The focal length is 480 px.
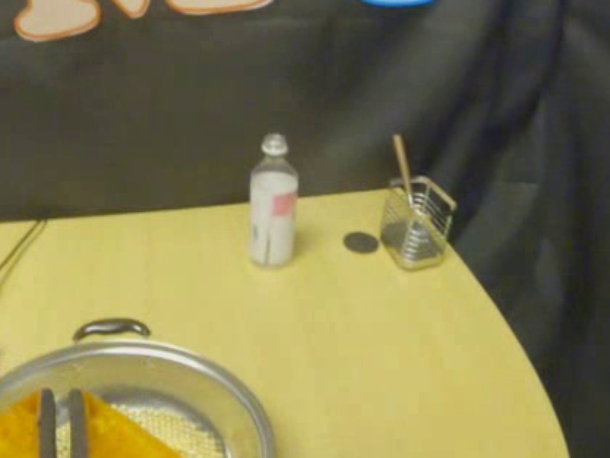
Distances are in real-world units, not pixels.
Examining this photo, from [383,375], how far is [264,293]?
206 mm

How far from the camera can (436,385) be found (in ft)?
1.66

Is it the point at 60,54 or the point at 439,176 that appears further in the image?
the point at 439,176

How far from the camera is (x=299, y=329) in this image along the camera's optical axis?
0.57 m

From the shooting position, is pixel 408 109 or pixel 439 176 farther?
pixel 439 176

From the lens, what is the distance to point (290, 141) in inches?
29.65

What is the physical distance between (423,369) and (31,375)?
426 millimetres

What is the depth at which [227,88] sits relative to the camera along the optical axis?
662 mm

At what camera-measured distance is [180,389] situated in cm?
41.8

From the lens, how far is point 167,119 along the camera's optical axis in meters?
0.66

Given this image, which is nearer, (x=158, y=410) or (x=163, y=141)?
(x=158, y=410)

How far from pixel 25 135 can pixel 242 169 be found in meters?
0.35

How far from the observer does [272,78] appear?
26.59 inches

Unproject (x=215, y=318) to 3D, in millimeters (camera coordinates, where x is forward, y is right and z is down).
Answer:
(567, -105, 124)

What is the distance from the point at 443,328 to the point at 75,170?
1.984 ft

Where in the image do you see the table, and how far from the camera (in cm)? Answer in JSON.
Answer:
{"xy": [408, 400], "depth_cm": 48.6}

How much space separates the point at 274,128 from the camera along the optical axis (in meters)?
0.73

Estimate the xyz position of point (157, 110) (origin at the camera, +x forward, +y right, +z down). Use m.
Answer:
(0.647, -0.209, -0.199)

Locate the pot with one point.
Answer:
[132,406]
